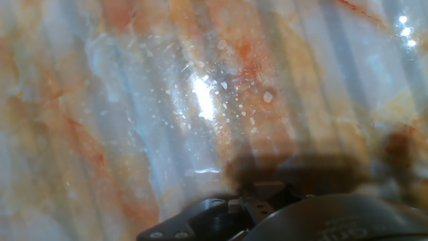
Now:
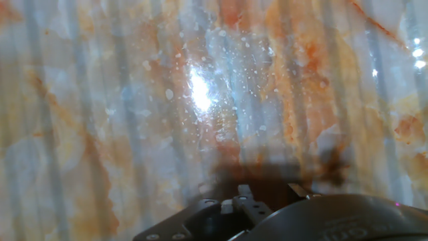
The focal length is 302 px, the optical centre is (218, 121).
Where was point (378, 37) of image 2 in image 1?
[341, 16]
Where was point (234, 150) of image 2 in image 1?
[151, 213]
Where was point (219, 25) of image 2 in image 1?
[104, 30]
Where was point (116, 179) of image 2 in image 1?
out of view
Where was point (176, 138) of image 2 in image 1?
[61, 207]
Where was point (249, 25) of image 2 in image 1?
[149, 24]
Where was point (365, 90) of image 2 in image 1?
[332, 96]
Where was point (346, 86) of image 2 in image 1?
[303, 95]
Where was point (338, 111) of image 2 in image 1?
[297, 133]
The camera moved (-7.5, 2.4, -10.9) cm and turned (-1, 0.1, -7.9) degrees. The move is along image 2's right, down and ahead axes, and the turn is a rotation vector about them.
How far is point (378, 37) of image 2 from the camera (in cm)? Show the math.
Same point in image 1: (341, 16)
Lens distortion: small
Corrected for the turn = (341, 16) rotated by (1, -0.1, 7.9) degrees = (355, 28)
Disparity in x = 355 − 378 = -23 px
Pixels from centre = 355 − 218 = 137 px
Depth = (focal length × move right − pixels from centre × move ahead) ÷ disparity = (302 × (-7.5) − 137 × (-10.9)) ÷ (-23) = (-2265 − (-1493.3)) ÷ (-23) = -771.7 ÷ (-23) = 33.6 cm
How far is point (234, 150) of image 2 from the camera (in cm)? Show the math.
Same point in image 1: (151, 213)
Lens distortion: small
Corrected for the turn = (151, 213) rotated by (1, -0.1, 7.9) degrees = (139, 197)
Disparity in x = 139 − 234 = -95 px
Pixels from centre = 139 − 218 = -79 px
Depth = (focal length × move right − pixels from centre × move ahead) ÷ disparity = (302 × (-7.5) − (-79) × (-10.9)) ÷ (-95) = (-2265 − 861.1) ÷ (-95) = -3126.1 ÷ (-95) = 32.9 cm
